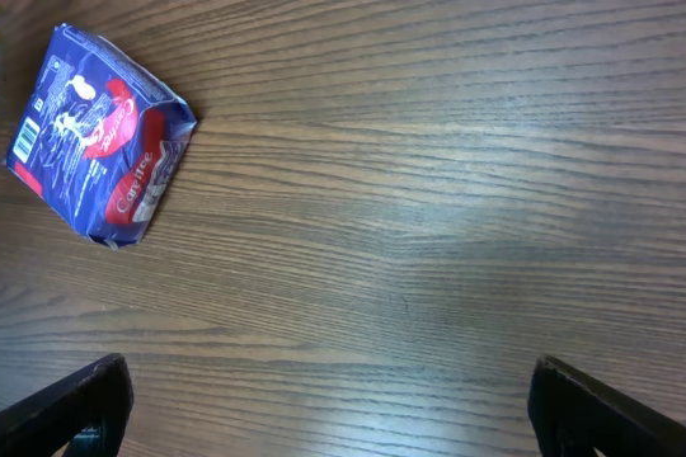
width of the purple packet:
0.119 m.
